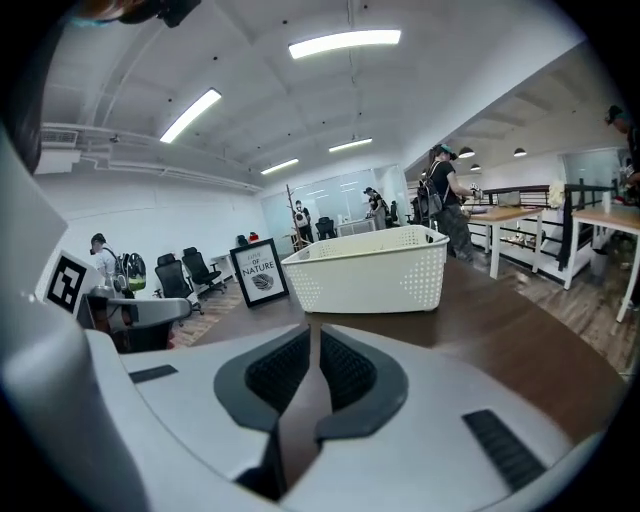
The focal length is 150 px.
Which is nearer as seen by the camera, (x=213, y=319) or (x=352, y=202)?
(x=213, y=319)

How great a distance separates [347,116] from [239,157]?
3568 millimetres

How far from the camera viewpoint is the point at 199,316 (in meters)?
2.113

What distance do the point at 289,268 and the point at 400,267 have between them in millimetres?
235

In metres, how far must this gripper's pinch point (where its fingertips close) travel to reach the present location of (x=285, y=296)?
0.424

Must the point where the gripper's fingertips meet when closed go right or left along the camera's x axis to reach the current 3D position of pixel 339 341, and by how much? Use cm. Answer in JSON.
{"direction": "right", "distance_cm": 2.1}

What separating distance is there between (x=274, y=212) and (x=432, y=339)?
19.631ft

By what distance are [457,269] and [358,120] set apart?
4.903 m

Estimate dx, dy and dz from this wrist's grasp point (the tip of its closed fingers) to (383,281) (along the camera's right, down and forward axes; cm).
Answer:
(13.3, 0.2, 16.4)

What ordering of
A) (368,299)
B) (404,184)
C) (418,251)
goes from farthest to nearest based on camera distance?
(404,184) → (368,299) → (418,251)

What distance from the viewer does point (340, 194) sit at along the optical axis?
4964 mm

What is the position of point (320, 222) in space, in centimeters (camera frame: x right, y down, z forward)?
(9.5, -87.7, 437.4)

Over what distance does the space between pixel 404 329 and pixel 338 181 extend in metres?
5.351

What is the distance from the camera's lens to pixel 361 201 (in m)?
4.833

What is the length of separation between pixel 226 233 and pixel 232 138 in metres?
2.724

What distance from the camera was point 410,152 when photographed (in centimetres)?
355.7

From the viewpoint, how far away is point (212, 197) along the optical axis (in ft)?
12.383

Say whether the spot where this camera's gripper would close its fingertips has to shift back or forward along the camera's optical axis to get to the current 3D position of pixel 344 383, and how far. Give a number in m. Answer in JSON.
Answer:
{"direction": "back", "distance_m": 0.031}

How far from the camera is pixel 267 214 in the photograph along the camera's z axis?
18.796 ft

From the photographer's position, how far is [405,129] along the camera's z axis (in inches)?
128.21

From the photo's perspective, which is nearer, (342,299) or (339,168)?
(342,299)

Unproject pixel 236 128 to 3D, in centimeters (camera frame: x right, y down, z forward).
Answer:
(-202.5, -311.3, 289.6)

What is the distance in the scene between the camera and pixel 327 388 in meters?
0.169

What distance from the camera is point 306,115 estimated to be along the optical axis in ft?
9.975

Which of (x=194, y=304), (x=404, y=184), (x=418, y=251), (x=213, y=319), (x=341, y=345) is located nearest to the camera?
(x=341, y=345)

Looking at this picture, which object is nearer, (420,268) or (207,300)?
(420,268)

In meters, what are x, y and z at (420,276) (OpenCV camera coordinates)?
(0.187, 0.044, 0.241)
